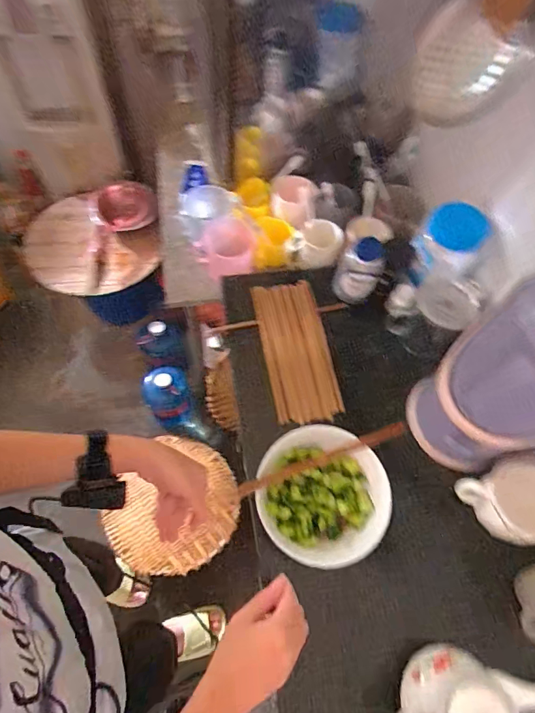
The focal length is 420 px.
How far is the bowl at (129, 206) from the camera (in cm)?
134.0
